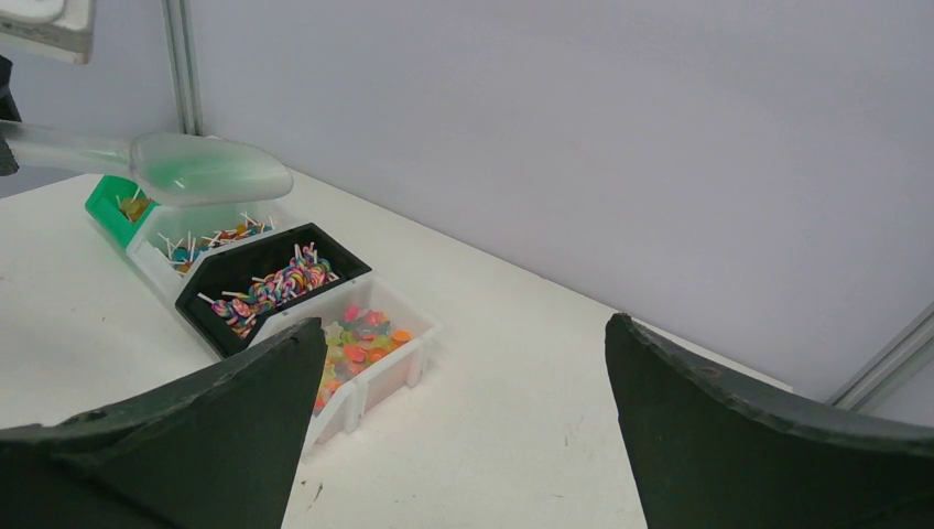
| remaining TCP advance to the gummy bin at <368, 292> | 10 in |
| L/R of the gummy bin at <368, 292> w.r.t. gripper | left |
